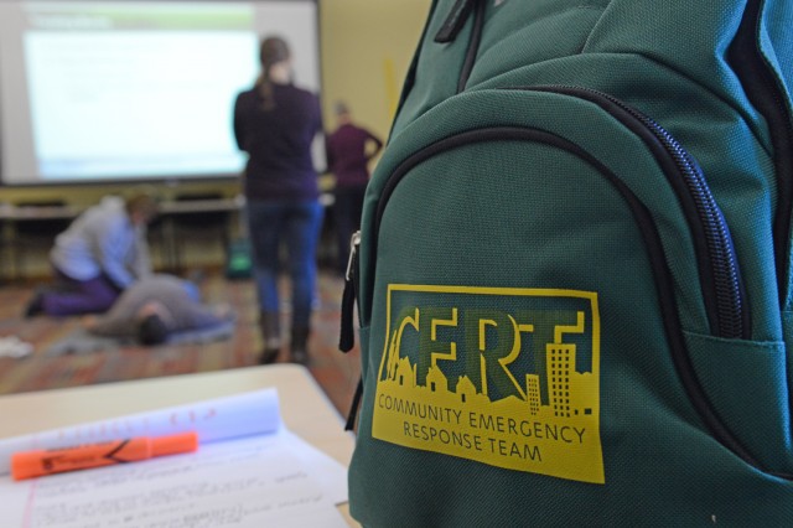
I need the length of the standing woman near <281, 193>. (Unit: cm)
146 cm
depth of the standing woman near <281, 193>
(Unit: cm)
487 cm
